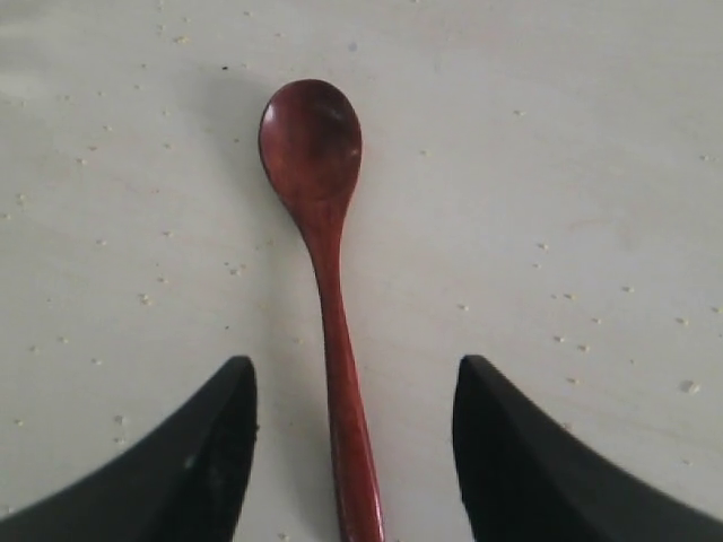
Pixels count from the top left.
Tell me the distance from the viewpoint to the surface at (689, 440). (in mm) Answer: It's about 206 millimeters away.
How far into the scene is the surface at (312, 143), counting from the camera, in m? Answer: It's 0.218 meters away.
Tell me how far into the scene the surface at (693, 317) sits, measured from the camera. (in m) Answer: Somewhere near 0.218 meters.
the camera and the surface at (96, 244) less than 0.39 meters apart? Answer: yes
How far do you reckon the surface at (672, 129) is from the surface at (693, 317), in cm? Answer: It comes to 8.1 centimeters.
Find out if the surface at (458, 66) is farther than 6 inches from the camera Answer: yes
